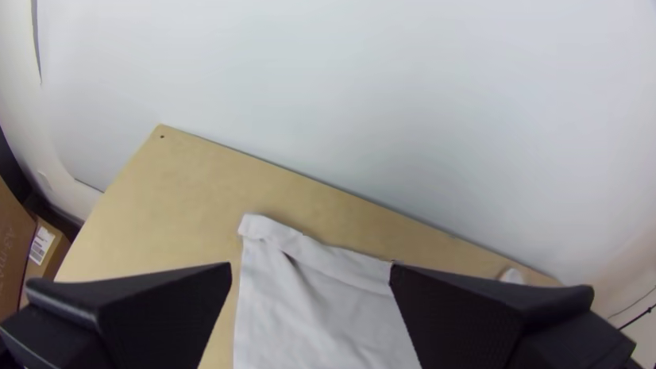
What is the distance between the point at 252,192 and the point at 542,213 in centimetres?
61.1

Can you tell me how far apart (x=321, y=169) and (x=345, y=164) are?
0.04 meters

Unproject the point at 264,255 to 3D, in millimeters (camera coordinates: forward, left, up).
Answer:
(342, 83, -92)

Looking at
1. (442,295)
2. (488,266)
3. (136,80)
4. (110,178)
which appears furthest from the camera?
(110,178)

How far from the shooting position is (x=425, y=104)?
362 millimetres

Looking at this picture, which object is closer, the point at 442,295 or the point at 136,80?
the point at 442,295

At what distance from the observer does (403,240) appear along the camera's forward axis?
455mm

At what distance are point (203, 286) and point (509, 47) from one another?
1.344 ft

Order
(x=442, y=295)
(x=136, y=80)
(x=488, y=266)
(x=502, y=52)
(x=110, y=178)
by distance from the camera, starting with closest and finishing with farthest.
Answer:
(x=442, y=295) < (x=502, y=52) < (x=136, y=80) < (x=488, y=266) < (x=110, y=178)

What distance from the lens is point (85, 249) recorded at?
0.24 m

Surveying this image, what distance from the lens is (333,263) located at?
37.4cm

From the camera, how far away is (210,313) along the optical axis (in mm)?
79

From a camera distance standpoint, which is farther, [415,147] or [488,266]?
[488,266]

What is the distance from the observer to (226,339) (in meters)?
0.26

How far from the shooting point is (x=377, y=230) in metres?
0.45

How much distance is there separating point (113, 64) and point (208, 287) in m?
0.48

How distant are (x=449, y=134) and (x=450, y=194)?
0.14 meters

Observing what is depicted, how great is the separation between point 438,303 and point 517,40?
0.37 meters

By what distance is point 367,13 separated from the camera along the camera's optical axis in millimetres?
281

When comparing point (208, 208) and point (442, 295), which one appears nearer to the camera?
point (442, 295)

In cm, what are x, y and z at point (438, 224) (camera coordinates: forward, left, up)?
(54.5, -23.5, -8.1)

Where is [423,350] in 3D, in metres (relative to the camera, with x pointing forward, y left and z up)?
(0.075, -0.033, -0.054)

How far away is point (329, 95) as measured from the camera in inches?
14.55
